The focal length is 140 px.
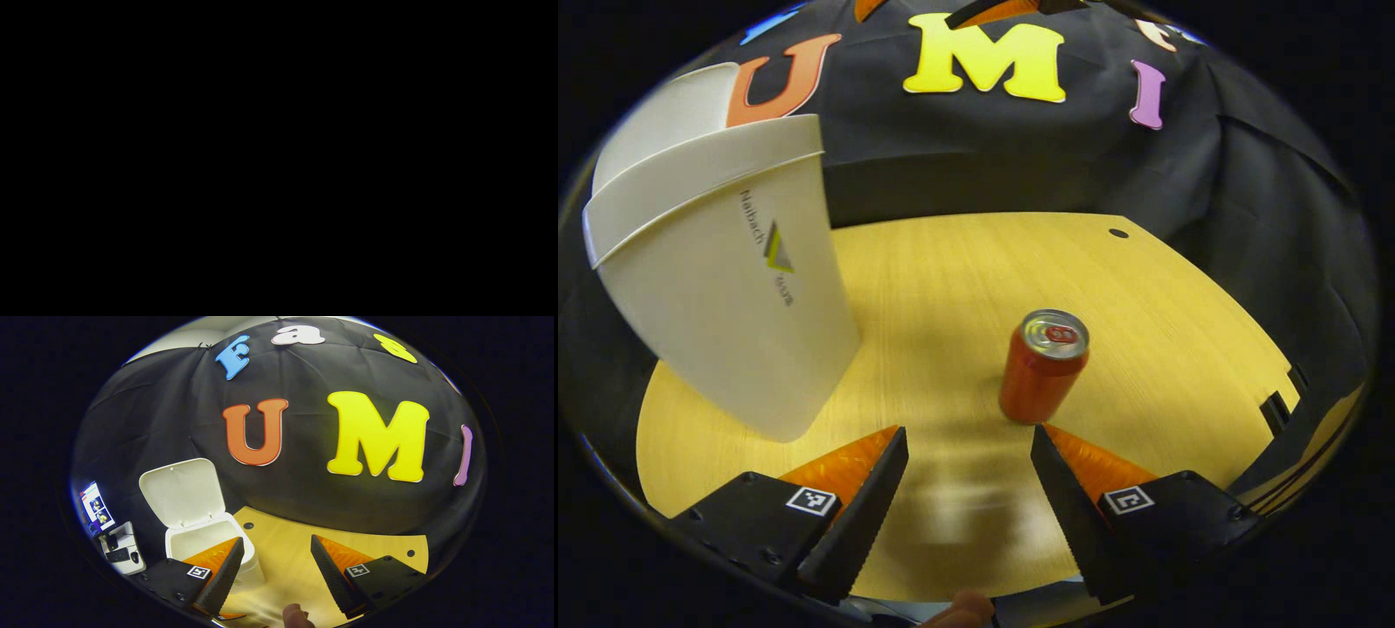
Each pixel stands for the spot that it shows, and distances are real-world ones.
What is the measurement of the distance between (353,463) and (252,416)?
1.370ft

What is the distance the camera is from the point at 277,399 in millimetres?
434

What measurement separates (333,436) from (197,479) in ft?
1.32

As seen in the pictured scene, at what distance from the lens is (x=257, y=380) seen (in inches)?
17.02

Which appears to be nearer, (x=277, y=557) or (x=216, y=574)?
(x=216, y=574)

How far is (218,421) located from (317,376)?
480mm

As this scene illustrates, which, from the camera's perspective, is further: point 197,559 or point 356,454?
point 356,454

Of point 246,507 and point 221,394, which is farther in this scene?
point 246,507

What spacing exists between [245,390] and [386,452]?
0.58 m

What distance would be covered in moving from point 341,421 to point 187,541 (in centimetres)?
60.3

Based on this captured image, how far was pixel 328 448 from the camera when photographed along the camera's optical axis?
411 mm

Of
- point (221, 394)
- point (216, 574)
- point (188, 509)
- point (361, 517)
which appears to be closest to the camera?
point (216, 574)

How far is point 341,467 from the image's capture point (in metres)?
0.41

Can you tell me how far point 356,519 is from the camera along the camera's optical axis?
1.487 feet

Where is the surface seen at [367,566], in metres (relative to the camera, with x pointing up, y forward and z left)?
(-0.072, 0.061, -0.063)

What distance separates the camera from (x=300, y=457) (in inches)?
18.37

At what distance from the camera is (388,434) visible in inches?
11.80

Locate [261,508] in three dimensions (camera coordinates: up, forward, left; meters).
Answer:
(-0.179, 0.659, 0.078)

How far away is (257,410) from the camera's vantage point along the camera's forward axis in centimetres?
47.9

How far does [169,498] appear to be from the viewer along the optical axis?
0.818ft

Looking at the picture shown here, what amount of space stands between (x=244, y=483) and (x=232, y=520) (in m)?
0.31

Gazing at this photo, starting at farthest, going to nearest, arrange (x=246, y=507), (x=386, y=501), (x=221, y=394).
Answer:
(x=246, y=507) → (x=221, y=394) → (x=386, y=501)

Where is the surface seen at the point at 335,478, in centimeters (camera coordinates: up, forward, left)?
(-0.9, 43.2, -19.4)
